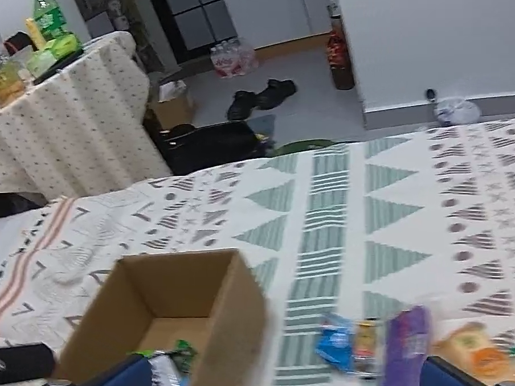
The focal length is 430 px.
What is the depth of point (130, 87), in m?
1.044
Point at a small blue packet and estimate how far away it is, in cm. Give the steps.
Position in the image: (336, 337)
Edges: (317, 341), (352, 343)
Size in pixels = √((352 − 317)² + (343 − 341)²) = 35 px
Real size ≈ 3.3 cm
Distance from the camera = focal length × real size ÷ size in pixels = 430 × 3.3 ÷ 35 = 40.5 cm
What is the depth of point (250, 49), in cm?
255.5
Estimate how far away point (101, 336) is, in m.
0.418
